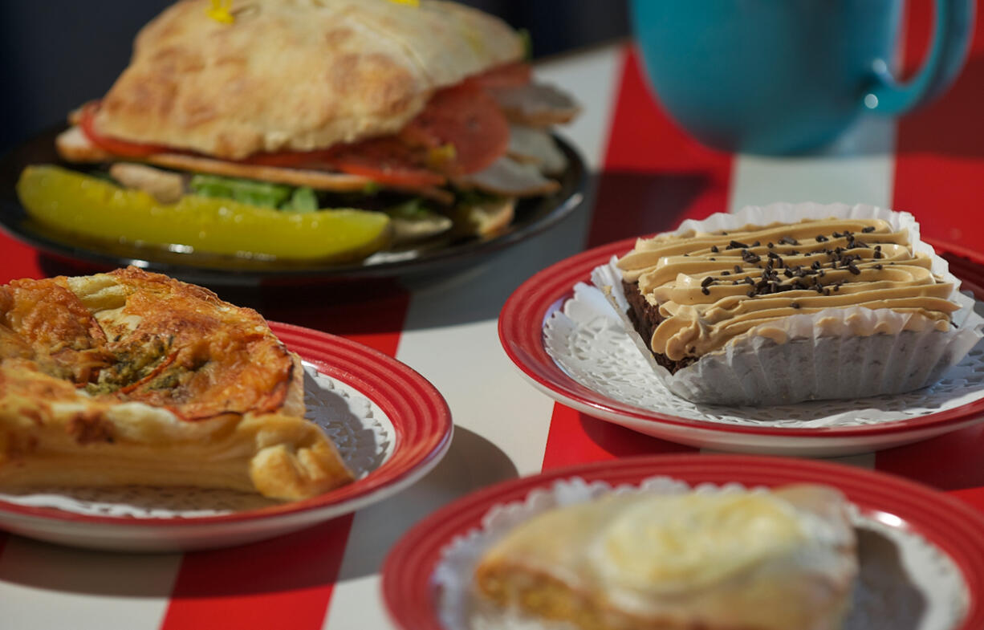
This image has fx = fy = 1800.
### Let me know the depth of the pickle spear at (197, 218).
The camera is 53.2 cm from the pickle spear at (197, 218).

